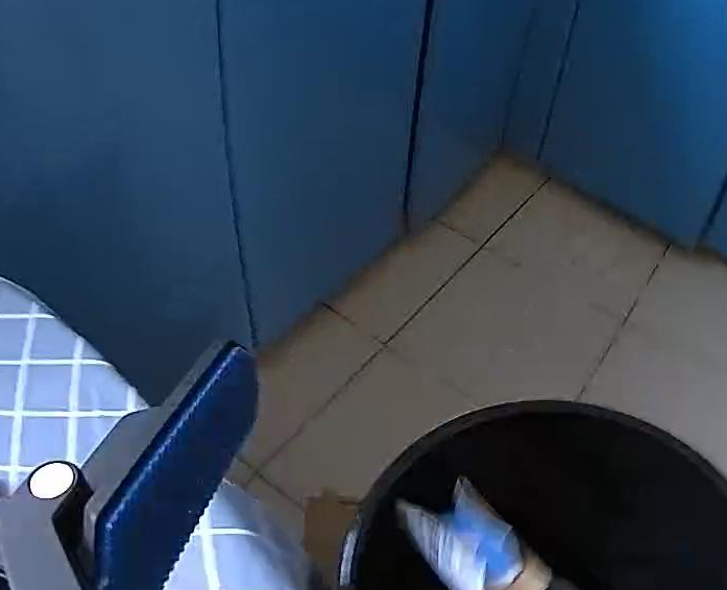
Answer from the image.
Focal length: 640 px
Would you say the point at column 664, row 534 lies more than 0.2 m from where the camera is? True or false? True.
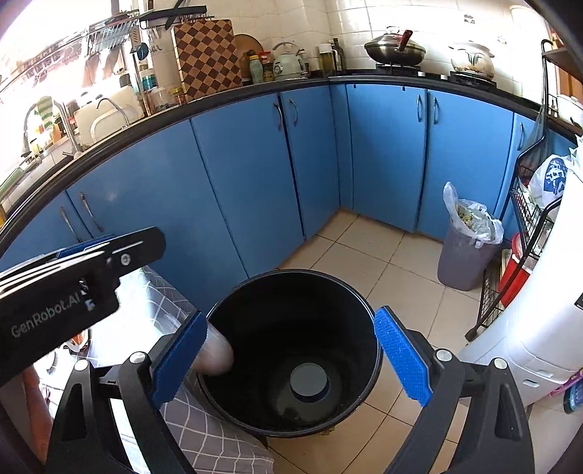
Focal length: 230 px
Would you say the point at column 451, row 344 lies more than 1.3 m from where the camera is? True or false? False.
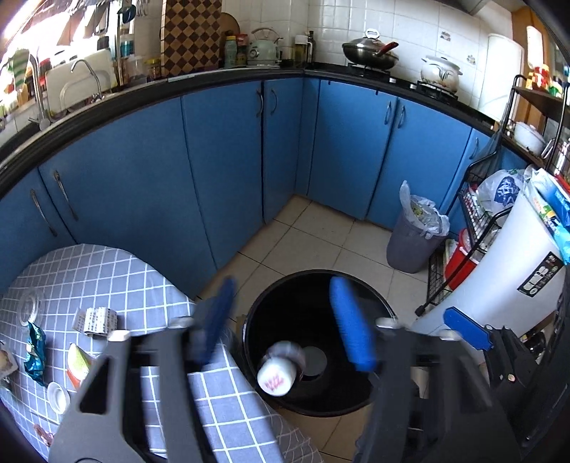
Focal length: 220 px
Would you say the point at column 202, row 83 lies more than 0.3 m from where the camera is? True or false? True.
